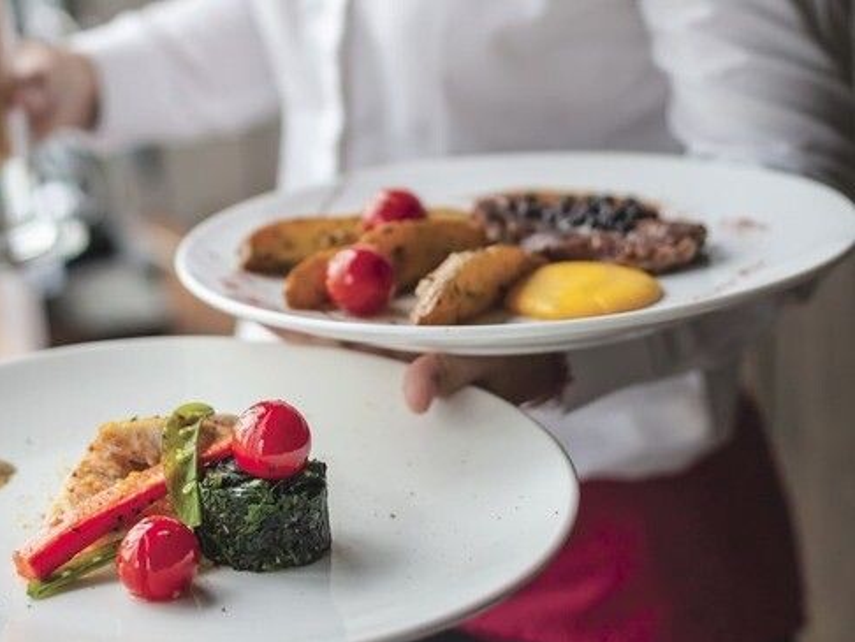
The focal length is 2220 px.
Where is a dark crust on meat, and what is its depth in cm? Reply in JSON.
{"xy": [591, 229], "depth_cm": 97.8}
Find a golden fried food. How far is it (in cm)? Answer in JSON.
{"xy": [393, 245], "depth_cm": 95.4}
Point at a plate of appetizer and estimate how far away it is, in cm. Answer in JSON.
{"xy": [514, 248], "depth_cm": 94.2}
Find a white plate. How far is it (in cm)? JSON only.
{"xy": [699, 190], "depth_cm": 101.1}
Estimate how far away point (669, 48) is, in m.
1.027
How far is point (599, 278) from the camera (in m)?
0.918
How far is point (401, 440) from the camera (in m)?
0.866
